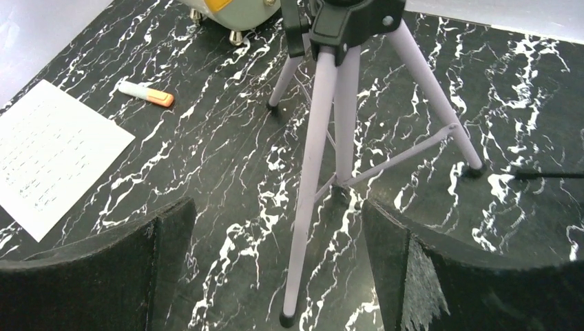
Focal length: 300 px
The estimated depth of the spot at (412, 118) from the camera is 44.9 cm.
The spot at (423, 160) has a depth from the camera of 41.7 cm.
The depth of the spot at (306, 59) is 53.0 cm.
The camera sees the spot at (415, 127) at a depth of 44.1 cm.
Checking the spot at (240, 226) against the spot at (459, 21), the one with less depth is the spot at (240, 226).
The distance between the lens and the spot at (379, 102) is 47.0 cm.
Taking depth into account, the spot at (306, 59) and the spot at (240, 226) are 31.3 cm apart.
